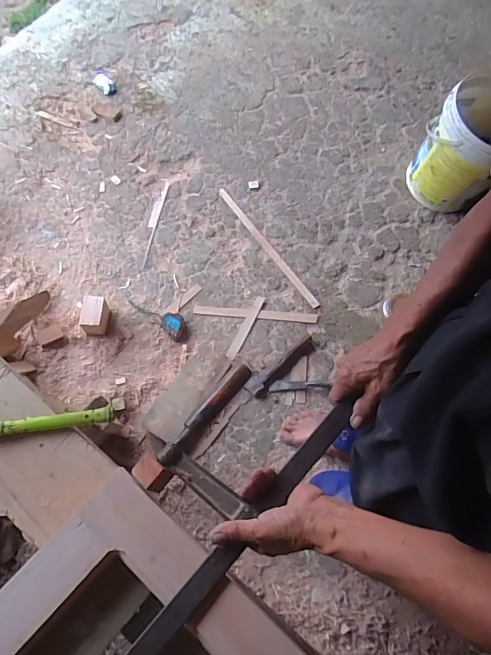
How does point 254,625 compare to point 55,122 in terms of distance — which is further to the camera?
point 55,122

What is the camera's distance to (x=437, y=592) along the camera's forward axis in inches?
15.10

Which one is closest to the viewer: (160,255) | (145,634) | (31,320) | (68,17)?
(145,634)

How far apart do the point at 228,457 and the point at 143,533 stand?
30.89 inches

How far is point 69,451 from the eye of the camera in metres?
0.61

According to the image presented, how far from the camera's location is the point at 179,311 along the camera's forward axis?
1.41m

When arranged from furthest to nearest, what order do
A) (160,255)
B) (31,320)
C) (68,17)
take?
(68,17), (160,255), (31,320)

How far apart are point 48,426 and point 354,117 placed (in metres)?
1.63

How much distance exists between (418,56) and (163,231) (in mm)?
1364

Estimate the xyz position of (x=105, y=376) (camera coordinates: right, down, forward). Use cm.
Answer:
(-43.3, 15.3, 133.0)

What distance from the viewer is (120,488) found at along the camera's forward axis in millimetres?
530

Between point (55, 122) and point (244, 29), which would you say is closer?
point (55, 122)

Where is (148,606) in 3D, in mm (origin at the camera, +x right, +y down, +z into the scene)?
(-113, 328, 505)

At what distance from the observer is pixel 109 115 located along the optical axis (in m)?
1.61

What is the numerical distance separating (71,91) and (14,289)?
2.674ft

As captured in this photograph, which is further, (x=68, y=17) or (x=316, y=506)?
(x=68, y=17)

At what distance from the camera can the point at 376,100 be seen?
1.74m

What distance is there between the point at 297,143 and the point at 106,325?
989mm

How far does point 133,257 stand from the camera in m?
1.46

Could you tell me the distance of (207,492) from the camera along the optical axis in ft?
1.73

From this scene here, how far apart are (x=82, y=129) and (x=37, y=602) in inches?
62.07

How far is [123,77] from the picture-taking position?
5.463 feet

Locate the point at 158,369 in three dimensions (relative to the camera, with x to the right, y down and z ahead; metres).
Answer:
(-0.274, 0.132, 1.350)
